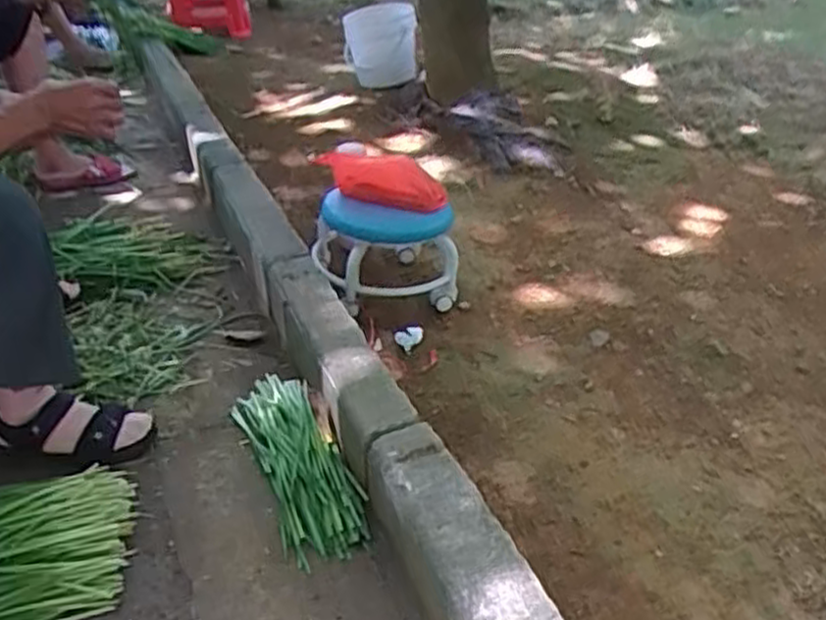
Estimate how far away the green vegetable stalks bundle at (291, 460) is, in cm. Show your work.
Edges: (268, 373), (343, 559)
True size ≈ 29.3 cm
Size in pixels = sqrt((343 - 268)^2 + (559 - 373)^2) = 201 px
Focal length ≈ 770 px
Distance from the camera = focal length * true size / size in pixels = 770 * 29.3 / 201 = 112.2 cm
